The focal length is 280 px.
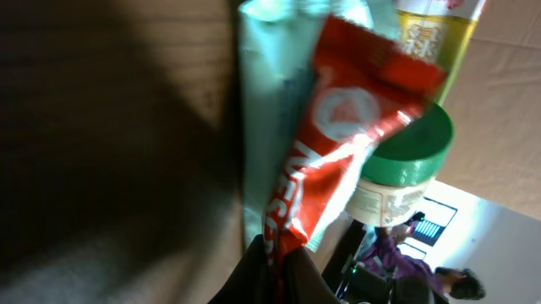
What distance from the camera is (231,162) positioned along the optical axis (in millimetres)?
93

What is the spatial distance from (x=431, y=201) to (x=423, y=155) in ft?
9.402

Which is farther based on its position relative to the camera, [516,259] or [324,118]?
[516,259]

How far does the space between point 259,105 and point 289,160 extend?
0.017 meters

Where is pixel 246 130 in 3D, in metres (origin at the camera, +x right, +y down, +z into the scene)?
(-0.008, -0.007, 0.083)

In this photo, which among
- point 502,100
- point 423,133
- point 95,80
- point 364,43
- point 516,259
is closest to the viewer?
point 95,80

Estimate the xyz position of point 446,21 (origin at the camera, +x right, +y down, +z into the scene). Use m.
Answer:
(0.114, -0.086, 0.178)

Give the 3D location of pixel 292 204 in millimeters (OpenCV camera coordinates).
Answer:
(6, 15, 77)

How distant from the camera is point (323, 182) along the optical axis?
79 millimetres

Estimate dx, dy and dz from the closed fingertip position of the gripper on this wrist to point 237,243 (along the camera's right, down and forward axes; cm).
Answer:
(-1.5, 0.6, 2.5)

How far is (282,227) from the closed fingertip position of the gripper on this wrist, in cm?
2.3

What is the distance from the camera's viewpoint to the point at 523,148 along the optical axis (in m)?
0.679

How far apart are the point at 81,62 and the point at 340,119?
0.185 feet

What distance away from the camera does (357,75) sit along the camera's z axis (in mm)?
73

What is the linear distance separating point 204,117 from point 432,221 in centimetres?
305.6

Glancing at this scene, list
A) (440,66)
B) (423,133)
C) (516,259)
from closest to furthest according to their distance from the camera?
(423,133) → (440,66) → (516,259)

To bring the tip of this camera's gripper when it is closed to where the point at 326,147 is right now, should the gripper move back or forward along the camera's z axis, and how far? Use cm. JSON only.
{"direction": "back", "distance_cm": 2.3}

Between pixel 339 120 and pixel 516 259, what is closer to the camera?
pixel 339 120

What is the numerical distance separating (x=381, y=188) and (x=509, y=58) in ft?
2.269

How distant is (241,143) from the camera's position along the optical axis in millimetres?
94

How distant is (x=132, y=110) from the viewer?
5.5cm

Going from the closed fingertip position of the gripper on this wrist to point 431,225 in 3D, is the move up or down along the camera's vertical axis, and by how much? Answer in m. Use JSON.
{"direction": "down", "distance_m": 0.674}

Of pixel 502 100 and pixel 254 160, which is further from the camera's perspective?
pixel 502 100

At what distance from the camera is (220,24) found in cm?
6.7

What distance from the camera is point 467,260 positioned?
2.694 meters

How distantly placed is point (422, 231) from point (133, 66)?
3122 mm

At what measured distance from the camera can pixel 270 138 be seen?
0.257 ft
